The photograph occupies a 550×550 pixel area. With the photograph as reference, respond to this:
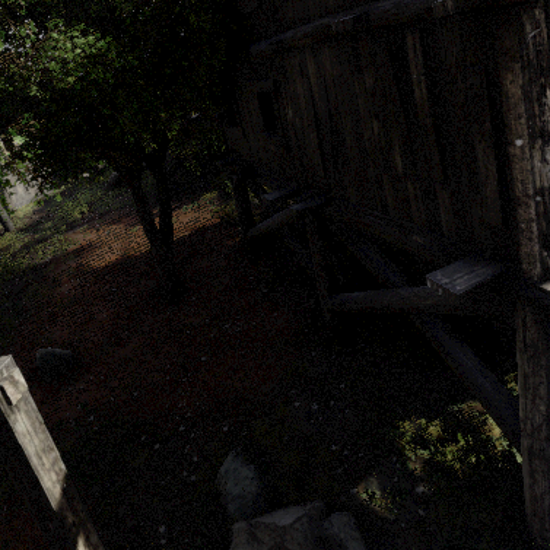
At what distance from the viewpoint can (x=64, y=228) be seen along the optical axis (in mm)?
20020

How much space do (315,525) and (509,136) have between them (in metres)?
5.29

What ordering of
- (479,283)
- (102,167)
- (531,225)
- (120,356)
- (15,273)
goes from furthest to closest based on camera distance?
(102,167) → (15,273) → (120,356) → (479,283) → (531,225)

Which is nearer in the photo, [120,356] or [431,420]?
[431,420]

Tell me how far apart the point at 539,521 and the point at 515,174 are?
13.4ft

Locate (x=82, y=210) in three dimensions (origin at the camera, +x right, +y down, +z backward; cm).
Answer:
(-940, -312, -2125)

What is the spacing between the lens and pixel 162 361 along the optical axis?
1099cm

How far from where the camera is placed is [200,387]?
997 cm

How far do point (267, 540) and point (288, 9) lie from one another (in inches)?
303

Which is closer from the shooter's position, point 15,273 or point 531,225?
point 531,225

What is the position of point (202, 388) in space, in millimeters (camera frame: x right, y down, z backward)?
(-1595, 2280, -9964)

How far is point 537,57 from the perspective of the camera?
13.5ft

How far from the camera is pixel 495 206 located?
5014 mm

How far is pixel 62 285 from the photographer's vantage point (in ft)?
50.5

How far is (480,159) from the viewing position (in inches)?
193

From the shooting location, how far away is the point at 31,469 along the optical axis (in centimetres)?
367

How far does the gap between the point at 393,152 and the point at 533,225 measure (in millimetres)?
1962

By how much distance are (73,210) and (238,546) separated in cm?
1766

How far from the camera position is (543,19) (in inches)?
159

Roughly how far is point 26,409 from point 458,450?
6273mm

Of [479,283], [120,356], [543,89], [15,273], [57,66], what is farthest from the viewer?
[15,273]

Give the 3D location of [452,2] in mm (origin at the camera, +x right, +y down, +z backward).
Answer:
(1444, -2269, -3856)

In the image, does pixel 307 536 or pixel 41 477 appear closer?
pixel 41 477
